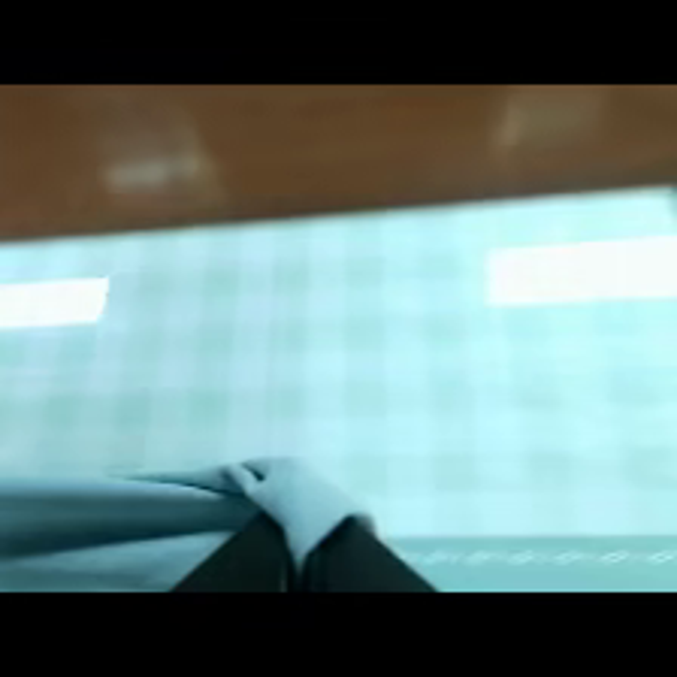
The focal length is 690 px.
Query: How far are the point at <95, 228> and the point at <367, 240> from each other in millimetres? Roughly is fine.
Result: Best guess: 331 mm.
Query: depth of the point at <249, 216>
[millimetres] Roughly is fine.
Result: The camera is 810 mm from the point at <249, 216>.
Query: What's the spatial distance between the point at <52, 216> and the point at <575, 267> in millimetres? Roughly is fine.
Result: I get 612 mm.
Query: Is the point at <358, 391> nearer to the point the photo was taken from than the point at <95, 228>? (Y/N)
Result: Y
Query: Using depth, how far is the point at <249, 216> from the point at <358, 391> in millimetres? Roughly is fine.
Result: Somewhere around 264 mm.
